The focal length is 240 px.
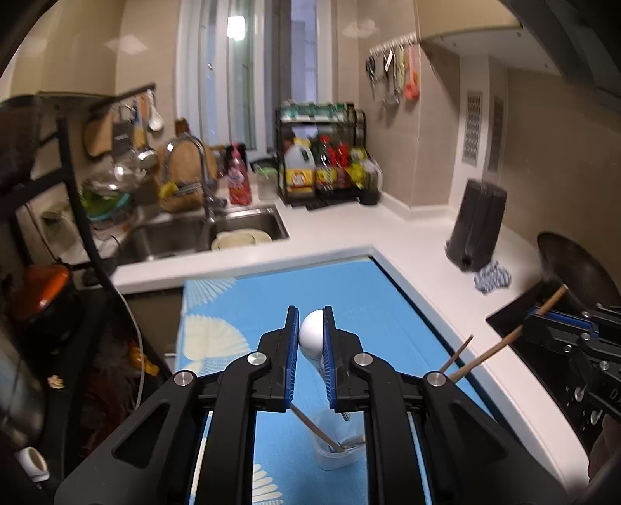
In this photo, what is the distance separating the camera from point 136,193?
86.6 centimetres

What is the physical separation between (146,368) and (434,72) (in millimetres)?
1459

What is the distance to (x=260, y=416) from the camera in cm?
32.1

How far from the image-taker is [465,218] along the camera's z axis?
0.533 meters

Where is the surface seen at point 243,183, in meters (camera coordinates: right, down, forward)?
(-0.295, -0.301, 0.984)

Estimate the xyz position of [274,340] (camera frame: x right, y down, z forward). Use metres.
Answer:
(-0.015, 0.036, 0.092)

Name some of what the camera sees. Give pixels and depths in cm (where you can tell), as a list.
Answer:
- white-handled utensil (311, 334): 11.4 cm
- blue mat (349, 287): 60.2 cm
- clear plastic cup (335, 446)

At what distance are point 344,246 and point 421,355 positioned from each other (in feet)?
1.260

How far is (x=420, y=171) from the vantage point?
759mm

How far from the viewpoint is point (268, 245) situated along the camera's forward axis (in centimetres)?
71.0

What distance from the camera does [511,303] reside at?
0.440 meters

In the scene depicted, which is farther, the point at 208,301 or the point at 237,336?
the point at 208,301

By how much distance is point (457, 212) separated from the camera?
0.836 m

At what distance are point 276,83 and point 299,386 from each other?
4.001 feet

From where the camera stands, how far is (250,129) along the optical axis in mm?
1050

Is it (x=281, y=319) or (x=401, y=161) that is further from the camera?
(x=401, y=161)

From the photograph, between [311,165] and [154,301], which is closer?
[154,301]

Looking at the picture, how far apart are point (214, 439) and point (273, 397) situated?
0.080ft
